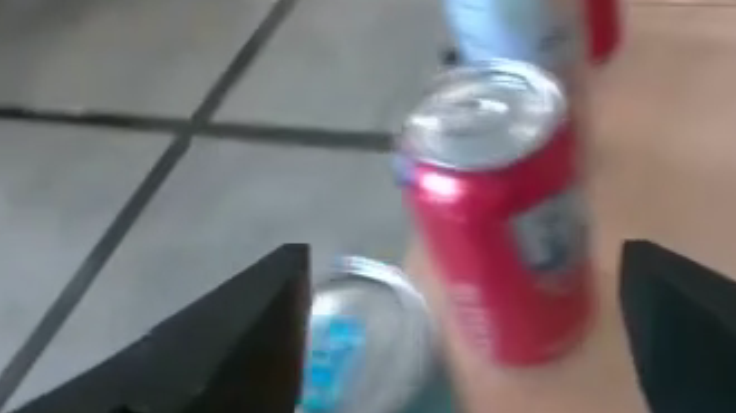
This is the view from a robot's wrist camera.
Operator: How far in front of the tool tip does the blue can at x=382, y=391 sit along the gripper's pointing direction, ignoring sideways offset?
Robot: roughly 41 mm
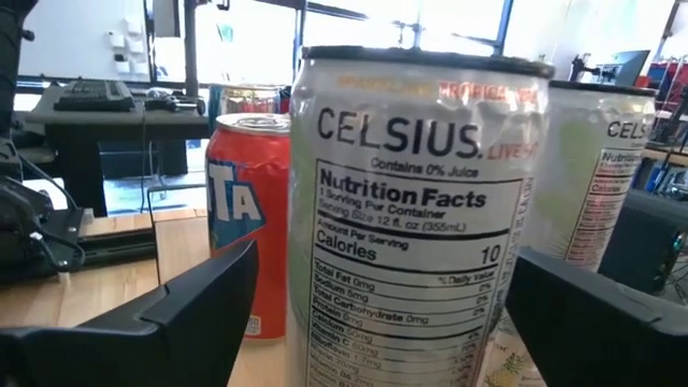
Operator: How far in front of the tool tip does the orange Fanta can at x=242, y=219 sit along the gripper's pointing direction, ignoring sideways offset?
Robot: roughly 59 mm
